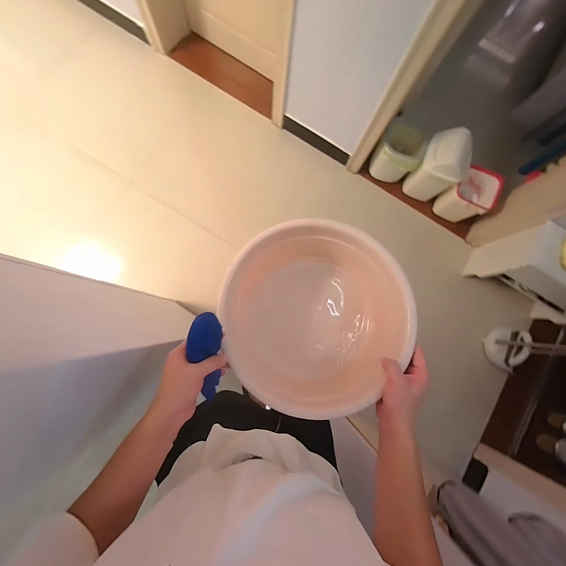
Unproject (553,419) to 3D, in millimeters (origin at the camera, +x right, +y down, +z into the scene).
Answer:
(1273, 644, 1278)

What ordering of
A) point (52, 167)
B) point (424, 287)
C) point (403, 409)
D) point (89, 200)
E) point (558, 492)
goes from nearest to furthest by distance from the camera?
point (403, 409) → point (558, 492) → point (52, 167) → point (89, 200) → point (424, 287)

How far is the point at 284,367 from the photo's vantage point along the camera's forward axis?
1.953 feet

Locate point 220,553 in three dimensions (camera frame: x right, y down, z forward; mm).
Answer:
(-56, 240, 240)

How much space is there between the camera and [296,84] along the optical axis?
51.58 inches

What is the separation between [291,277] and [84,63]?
6.878 feet

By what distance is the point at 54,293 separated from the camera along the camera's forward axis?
50.2 cm

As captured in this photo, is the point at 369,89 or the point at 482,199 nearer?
the point at 369,89

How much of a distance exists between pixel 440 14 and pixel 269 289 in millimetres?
981

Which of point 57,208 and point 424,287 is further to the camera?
point 424,287

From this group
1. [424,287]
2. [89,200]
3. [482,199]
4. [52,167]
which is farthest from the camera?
[424,287]

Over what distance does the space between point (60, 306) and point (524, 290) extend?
193.0 cm

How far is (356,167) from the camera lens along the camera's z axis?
1561mm

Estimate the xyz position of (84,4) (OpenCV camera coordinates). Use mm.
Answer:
(-1134, -1592, 1548)

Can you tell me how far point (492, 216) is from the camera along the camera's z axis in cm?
149.9

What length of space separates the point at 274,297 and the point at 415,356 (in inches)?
12.19

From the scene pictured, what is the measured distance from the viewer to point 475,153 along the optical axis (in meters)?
2.023

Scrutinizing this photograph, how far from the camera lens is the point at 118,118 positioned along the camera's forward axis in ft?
6.049

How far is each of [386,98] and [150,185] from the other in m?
1.746

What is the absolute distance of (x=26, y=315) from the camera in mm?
458

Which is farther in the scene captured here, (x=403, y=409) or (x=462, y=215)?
(x=462, y=215)

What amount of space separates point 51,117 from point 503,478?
10.104 feet

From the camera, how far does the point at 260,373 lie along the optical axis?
0.585 m
